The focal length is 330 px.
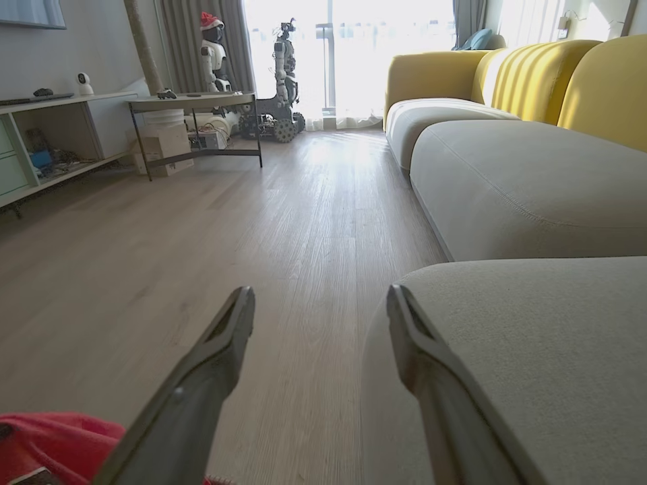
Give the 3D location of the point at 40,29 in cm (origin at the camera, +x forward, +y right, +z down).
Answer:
(198.1, -176.2, -132.7)

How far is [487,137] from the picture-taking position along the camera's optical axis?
3.554ft

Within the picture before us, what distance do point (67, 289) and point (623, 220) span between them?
4.721 ft

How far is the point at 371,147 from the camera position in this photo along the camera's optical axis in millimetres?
2832

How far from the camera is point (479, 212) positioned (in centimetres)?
77.1

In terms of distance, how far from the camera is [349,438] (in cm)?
59.8

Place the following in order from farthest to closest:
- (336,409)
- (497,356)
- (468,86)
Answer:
(468,86) → (336,409) → (497,356)

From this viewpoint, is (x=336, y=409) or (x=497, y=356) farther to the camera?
(x=336, y=409)

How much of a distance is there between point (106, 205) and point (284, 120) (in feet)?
6.230

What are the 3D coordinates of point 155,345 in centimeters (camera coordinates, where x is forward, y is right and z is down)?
(82.5, -42.0, 25.7)

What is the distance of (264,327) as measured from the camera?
87.1 centimetres

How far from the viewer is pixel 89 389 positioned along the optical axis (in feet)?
2.326

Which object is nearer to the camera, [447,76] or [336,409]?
[336,409]

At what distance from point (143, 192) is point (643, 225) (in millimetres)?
2154

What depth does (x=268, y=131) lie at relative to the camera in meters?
3.361

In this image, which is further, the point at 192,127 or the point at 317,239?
the point at 192,127

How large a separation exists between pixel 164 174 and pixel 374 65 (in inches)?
100.75

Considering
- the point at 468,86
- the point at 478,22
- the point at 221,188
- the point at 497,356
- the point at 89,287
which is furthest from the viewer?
the point at 478,22

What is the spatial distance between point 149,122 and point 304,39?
85.26 inches

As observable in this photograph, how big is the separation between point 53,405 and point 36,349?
236mm

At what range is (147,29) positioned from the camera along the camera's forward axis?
10.038 feet

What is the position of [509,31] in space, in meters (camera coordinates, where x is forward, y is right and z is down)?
(2.745, 1.526, -1.740)

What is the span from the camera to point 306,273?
3.591 ft
